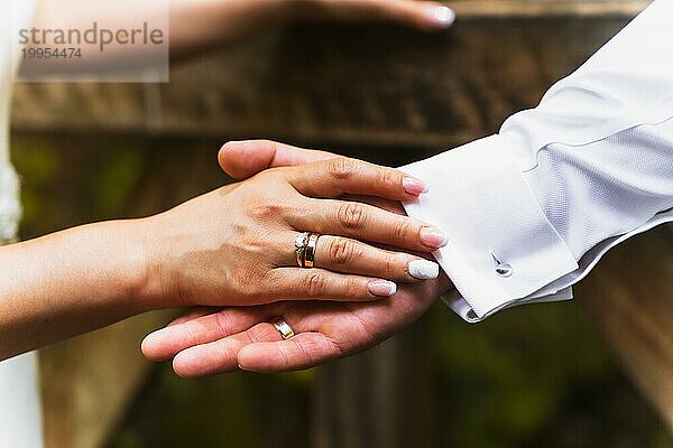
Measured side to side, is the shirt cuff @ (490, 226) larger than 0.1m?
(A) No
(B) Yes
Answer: A
